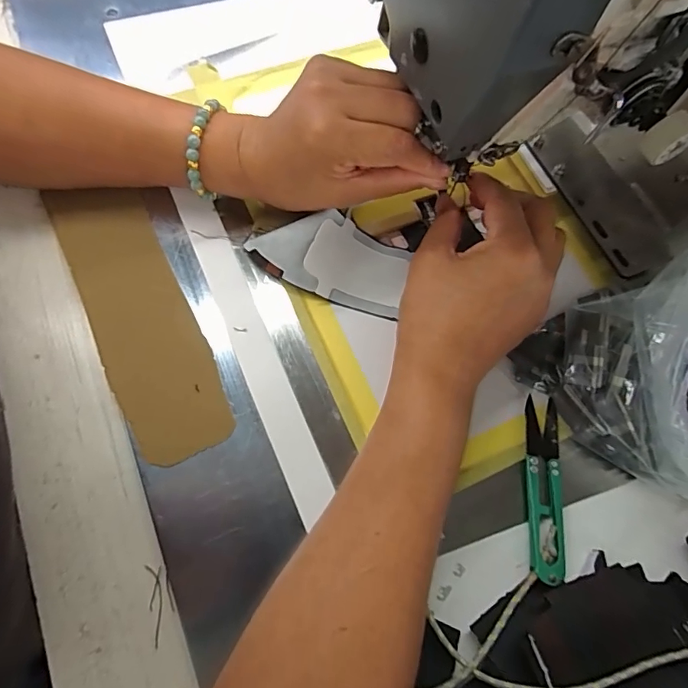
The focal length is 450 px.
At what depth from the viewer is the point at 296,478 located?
0.27m

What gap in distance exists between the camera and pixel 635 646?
8.78 inches

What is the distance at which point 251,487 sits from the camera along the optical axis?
0.27 meters

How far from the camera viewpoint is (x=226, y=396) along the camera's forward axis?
0.28 m

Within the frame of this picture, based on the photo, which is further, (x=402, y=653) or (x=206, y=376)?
(x=206, y=376)

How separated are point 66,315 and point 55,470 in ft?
0.32

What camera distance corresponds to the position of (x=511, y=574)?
25.6 cm

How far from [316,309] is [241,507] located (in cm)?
13.2

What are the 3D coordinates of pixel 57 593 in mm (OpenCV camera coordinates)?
(-156, 135, 246)

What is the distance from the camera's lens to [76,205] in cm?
31.7

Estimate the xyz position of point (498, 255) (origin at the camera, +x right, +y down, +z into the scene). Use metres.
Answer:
(0.080, -0.046, 0.233)

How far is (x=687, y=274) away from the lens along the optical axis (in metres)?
0.26

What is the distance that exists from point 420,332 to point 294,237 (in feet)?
0.37

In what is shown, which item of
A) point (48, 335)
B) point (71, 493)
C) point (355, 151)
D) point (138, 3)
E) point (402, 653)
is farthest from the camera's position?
point (138, 3)

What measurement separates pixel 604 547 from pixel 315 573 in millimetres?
175

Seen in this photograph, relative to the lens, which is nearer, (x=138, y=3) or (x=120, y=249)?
(x=120, y=249)

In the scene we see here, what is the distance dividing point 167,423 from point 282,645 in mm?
139

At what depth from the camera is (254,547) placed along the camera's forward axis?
25.3 centimetres

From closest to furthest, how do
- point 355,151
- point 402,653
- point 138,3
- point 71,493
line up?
point 402,653, point 355,151, point 71,493, point 138,3

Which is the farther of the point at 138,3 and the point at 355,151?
the point at 138,3

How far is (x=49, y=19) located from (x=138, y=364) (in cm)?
33.0

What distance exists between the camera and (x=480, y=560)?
0.26m

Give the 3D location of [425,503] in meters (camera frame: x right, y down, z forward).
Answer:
(0.038, 0.075, 0.211)
